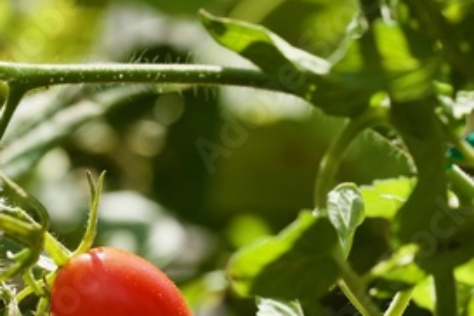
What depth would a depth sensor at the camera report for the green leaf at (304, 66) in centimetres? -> 51cm
